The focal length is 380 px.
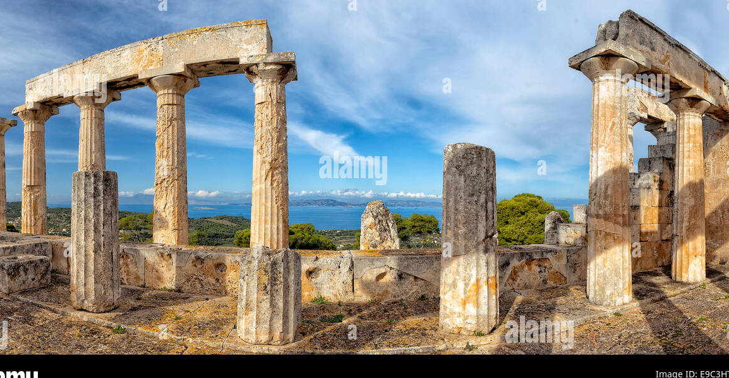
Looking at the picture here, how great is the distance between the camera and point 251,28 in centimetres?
892

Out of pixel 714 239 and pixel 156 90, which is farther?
pixel 714 239

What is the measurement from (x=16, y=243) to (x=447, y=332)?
34.4ft

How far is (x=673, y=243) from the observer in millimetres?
10007

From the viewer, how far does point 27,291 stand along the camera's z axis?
7.54 m

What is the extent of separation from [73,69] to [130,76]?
2785 millimetres

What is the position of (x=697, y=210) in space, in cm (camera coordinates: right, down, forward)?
(839, 56, 977)

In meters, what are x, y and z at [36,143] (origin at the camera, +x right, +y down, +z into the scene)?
(-11.63, -1.61, 13.03)

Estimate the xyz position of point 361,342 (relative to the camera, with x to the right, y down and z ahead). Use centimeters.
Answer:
(-6, 215, 522)

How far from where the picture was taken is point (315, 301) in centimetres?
731

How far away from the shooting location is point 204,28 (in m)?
9.30

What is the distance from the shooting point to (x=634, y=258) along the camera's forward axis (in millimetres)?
10706

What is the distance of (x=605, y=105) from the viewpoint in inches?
290

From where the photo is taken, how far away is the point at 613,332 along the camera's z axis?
6.07 m

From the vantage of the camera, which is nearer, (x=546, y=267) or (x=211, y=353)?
(x=211, y=353)

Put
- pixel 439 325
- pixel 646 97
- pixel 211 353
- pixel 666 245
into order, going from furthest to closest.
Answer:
pixel 646 97
pixel 666 245
pixel 439 325
pixel 211 353

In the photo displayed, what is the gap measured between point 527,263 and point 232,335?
6.44 meters

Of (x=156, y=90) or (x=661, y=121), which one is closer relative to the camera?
(x=156, y=90)

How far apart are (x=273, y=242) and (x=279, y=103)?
2306mm

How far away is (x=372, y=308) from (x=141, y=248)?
17.6 ft

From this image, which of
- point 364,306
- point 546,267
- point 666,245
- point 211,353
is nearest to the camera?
point 211,353

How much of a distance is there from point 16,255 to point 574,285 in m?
13.0

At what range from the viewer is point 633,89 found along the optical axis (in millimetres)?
13515
